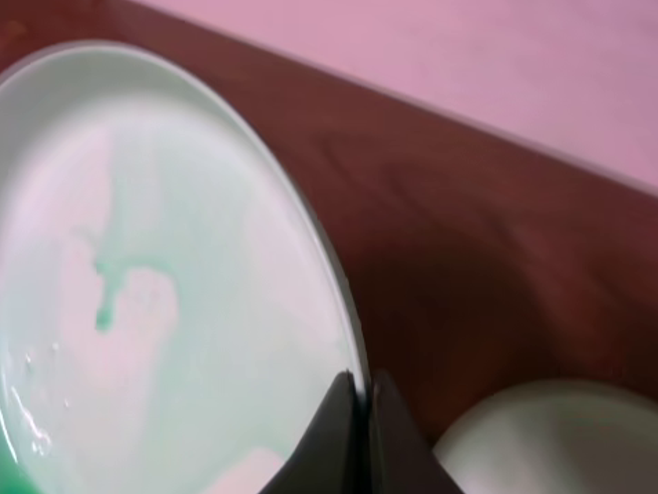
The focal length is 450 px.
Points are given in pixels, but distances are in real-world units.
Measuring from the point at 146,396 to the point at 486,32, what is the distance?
38.1cm

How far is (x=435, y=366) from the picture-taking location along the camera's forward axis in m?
0.33

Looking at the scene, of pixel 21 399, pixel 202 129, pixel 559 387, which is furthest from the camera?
pixel 559 387

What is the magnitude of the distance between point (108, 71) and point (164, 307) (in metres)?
0.08

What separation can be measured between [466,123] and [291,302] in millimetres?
396

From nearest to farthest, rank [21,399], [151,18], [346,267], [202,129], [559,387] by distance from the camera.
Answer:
[202,129] → [21,399] → [559,387] → [346,267] → [151,18]

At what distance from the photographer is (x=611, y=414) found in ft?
0.94

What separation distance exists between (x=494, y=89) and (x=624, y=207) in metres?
0.16

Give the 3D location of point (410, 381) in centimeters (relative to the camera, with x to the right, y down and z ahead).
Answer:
(6.0, 9.8, 32.2)

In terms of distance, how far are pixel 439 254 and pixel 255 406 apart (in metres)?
0.28

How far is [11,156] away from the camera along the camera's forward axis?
172 millimetres

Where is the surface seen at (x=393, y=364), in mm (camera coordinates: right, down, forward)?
(49, 88, 331)

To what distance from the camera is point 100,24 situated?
0.66m

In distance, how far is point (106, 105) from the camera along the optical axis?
0.510 ft

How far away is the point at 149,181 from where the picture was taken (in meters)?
0.15

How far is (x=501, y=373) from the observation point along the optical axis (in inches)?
12.46

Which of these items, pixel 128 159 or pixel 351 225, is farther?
pixel 351 225

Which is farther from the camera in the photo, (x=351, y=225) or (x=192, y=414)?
(x=351, y=225)

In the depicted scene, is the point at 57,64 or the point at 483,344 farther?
the point at 483,344

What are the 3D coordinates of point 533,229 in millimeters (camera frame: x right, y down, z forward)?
(178, -15, 379)

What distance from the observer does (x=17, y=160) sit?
0.565ft

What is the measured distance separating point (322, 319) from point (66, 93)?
0.12m

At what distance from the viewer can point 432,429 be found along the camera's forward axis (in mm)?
303
